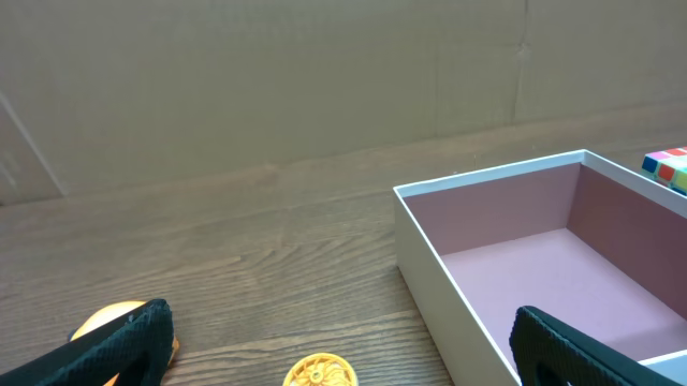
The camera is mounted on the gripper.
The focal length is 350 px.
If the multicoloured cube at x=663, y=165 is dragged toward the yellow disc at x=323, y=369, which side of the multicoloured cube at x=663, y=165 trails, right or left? right
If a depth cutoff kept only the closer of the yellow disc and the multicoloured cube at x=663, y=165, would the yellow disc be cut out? no
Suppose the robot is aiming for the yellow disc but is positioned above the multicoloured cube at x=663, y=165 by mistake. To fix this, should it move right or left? left
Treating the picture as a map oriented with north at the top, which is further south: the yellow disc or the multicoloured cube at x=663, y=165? the yellow disc
